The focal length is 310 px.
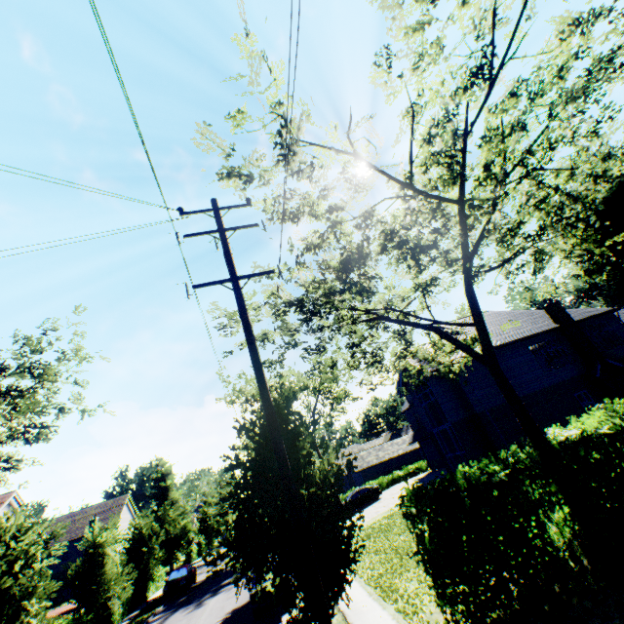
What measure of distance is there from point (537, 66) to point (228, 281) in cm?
1122

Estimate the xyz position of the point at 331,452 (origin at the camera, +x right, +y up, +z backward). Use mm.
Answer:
(551, -3881, -8594)

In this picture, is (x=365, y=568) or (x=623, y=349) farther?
(x=623, y=349)

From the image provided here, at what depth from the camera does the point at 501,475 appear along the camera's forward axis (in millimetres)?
7688

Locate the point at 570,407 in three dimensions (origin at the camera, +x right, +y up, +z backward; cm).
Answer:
(1641, -603, -1978)

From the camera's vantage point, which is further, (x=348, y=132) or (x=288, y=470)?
(x=348, y=132)

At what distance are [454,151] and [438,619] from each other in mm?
13143

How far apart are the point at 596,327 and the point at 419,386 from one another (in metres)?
13.7

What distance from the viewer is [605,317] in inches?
939

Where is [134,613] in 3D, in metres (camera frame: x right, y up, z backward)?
(-13.85, -23.48, -24.28)

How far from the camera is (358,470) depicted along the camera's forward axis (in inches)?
1794

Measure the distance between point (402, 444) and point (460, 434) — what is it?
33716 mm

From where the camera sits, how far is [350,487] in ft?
175

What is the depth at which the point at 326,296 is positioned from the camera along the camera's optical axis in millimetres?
10750

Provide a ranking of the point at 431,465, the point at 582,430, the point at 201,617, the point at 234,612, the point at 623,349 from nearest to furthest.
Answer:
1. the point at 582,430
2. the point at 234,612
3. the point at 201,617
4. the point at 623,349
5. the point at 431,465

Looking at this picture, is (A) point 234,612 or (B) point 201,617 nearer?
(A) point 234,612

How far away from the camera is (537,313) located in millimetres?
26078

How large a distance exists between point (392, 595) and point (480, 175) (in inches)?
585

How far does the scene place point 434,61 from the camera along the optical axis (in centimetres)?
768

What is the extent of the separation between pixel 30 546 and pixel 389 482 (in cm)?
4009

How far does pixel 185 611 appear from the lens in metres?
19.4

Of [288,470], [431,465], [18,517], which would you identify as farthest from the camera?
[431,465]

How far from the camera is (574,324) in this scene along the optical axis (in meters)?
22.4
